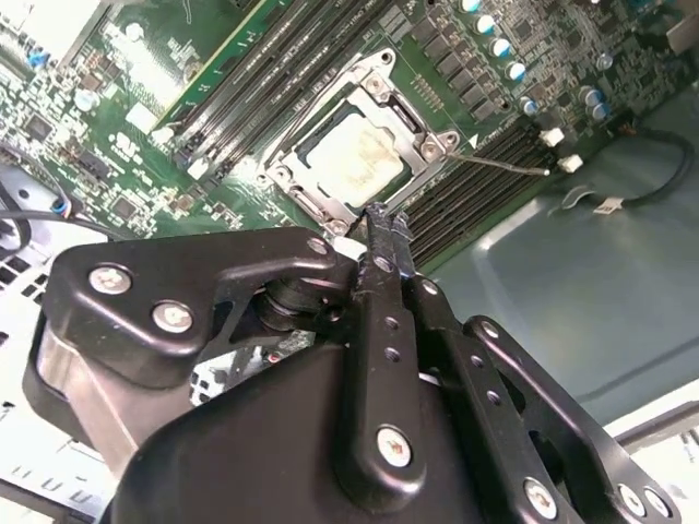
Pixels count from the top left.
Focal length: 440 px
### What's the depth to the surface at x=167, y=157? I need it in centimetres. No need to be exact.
24

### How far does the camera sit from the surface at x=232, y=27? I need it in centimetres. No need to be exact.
21

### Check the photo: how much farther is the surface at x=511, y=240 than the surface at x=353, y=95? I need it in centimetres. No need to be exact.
4

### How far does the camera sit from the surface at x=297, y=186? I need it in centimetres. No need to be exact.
25

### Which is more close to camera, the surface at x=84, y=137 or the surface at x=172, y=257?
surface at x=172, y=257

